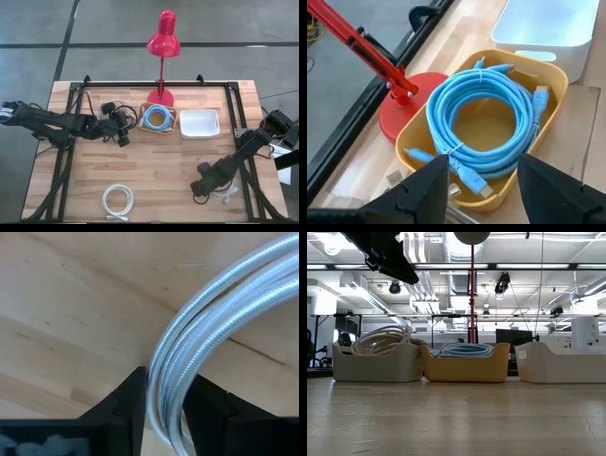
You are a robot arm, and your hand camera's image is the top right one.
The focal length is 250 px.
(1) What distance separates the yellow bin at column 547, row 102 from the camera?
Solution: About 12.6 in from the camera.
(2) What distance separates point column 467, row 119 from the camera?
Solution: About 15.1 in from the camera.
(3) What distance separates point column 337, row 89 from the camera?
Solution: About 78.3 in from the camera.
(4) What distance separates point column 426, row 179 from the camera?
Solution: About 3.1 in from the camera.
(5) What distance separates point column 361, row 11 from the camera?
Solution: About 102.2 in from the camera.
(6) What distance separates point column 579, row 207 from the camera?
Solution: About 2.3 in from the camera.
